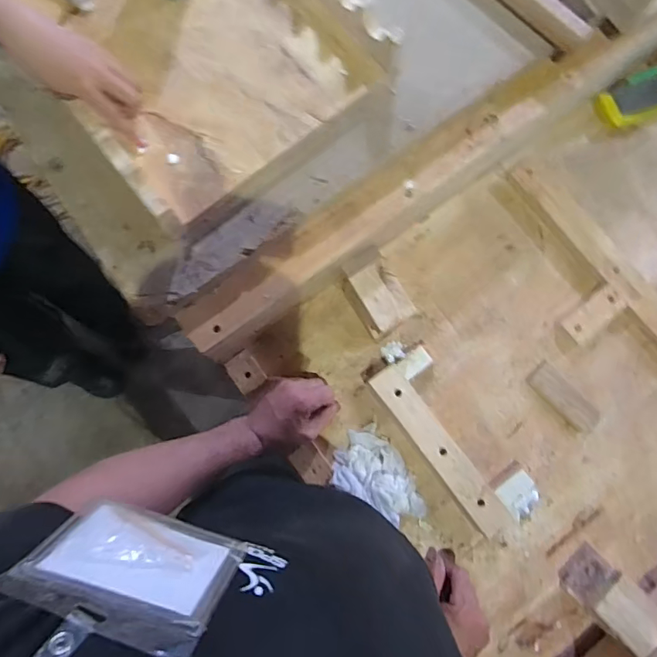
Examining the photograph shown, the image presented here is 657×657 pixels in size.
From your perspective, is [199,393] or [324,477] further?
[199,393]

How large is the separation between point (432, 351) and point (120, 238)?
0.45m

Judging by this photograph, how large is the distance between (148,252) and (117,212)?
0.06m

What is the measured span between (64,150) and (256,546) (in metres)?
0.53

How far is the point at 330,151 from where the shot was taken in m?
0.57

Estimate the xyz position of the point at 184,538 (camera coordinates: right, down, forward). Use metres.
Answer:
(-0.084, 0.122, 0.275)

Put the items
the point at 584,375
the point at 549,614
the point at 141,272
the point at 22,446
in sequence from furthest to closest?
the point at 22,446 > the point at 584,375 > the point at 549,614 > the point at 141,272

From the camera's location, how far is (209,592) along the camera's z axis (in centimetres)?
24.1

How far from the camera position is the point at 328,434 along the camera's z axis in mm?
676

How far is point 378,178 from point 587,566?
1.883 ft

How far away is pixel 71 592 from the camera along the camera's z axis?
225 millimetres

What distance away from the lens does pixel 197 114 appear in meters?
0.56

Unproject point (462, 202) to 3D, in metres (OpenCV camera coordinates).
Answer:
(0.209, -0.197, 0.737)

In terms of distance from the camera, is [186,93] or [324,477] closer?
[186,93]

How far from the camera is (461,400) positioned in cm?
68.7

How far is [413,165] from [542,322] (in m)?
0.31

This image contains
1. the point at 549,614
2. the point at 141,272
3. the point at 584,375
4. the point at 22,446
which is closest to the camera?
the point at 141,272

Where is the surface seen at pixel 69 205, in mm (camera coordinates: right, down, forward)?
(-315, -150, 561)

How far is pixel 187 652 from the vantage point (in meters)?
0.21

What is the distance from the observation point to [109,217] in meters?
0.55

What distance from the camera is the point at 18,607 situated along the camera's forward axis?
0.21m

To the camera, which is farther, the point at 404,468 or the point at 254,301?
the point at 404,468

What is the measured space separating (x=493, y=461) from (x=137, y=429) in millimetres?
1231
